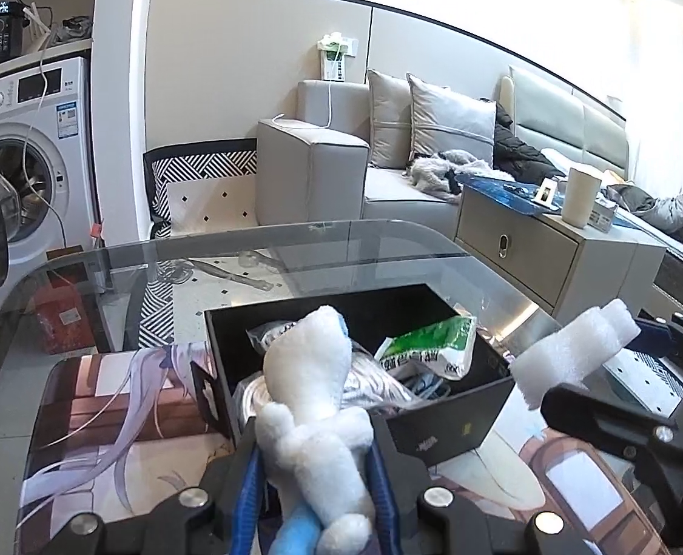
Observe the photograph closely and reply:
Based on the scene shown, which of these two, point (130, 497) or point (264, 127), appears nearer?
point (130, 497)

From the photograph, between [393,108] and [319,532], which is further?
[393,108]

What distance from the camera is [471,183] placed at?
0.96 meters

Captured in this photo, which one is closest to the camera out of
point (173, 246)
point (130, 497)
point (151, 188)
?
point (130, 497)

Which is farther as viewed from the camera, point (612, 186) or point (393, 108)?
point (612, 186)

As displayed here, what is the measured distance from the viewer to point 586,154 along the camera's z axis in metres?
2.32

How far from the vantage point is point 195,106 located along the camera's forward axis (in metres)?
1.46

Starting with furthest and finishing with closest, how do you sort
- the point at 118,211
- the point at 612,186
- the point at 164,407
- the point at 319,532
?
the point at 612,186, the point at 118,211, the point at 164,407, the point at 319,532

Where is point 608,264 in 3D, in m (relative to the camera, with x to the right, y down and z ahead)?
(0.684, -0.059, 0.780)

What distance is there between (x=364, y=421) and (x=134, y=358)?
0.26 meters

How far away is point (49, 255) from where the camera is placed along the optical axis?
0.93 meters

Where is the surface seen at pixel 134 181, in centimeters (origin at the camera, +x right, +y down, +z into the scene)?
(-66.3, -33.7, 105.6)

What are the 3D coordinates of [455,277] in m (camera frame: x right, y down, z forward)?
(0.158, -0.003, 0.503)

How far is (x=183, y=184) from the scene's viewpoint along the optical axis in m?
1.58

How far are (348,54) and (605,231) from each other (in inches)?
54.04

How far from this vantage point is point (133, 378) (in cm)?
26.5

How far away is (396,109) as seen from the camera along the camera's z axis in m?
1.51

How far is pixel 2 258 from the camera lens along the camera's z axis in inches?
25.77

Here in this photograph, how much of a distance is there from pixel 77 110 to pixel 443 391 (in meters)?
1.19

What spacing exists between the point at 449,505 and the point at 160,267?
464 mm

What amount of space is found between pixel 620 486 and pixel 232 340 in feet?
1.11

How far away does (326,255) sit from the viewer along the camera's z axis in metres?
0.56

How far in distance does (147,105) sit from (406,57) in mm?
1276
